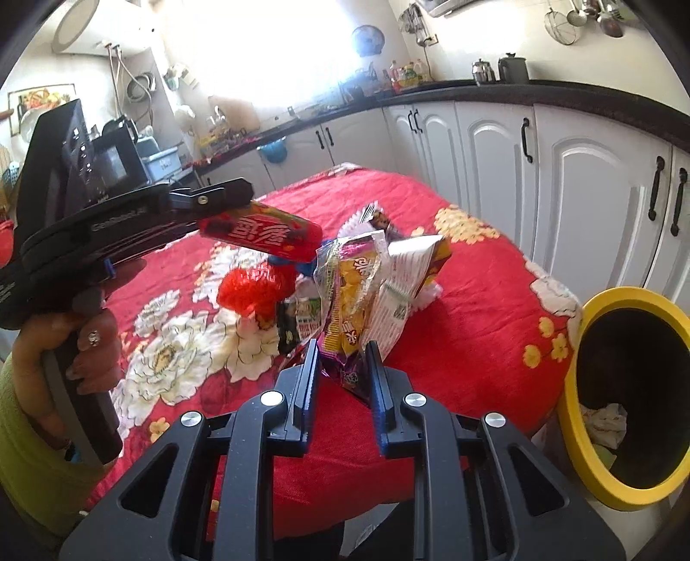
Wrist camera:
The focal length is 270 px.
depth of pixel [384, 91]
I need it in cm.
About 150.5 centimeters.
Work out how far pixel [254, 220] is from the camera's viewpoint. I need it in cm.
About 16.5 centimeters.
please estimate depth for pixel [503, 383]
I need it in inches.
About 5.9 inches.
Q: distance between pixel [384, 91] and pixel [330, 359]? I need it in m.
About 1.998 meters.
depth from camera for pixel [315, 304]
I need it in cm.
About 23.3 centimeters.
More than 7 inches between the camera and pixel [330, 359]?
No.
